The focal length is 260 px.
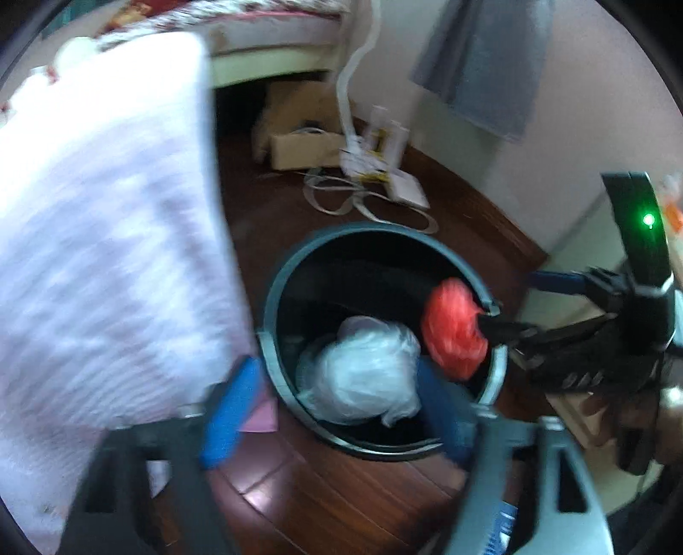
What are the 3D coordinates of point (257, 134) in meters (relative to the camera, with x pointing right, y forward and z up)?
(-0.254, 0.730, 0.523)

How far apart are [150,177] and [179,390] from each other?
0.505ft

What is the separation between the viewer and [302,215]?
0.621 meters

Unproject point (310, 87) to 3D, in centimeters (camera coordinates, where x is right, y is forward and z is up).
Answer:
(-7.8, 69.2, 69.9)

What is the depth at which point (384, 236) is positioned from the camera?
0.283 metres

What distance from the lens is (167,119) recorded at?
0.052 m

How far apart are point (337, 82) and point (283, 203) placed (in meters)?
0.550

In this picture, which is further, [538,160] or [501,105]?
[538,160]

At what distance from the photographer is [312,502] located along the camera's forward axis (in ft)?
1.061

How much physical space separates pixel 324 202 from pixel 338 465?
0.592m

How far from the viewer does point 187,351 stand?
13.7cm

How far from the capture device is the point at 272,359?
0.635 feet

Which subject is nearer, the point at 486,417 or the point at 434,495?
the point at 486,417

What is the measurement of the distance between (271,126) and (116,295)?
2.683ft

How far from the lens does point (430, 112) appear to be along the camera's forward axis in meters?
0.625

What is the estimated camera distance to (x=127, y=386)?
0.108 m

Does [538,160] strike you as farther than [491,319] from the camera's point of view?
Yes
